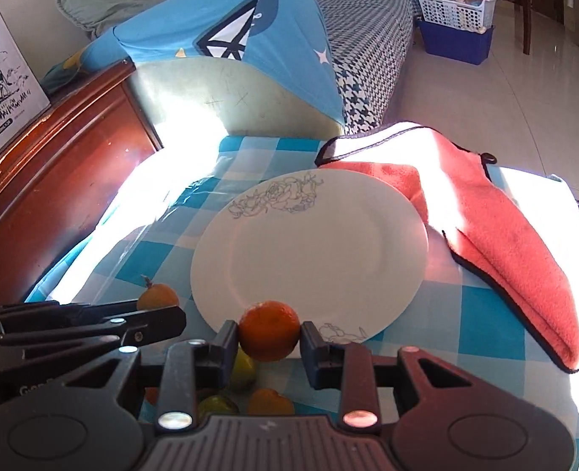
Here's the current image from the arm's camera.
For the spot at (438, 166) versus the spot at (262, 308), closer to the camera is the spot at (262, 308).
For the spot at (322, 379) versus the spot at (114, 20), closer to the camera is the spot at (322, 379).
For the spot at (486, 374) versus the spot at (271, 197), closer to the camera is the spot at (486, 374).
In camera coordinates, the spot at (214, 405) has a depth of 18 cm.
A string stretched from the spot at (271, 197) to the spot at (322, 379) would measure 25 cm.
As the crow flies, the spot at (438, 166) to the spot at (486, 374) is 19 cm.
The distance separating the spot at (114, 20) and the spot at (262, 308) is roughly 77 cm.
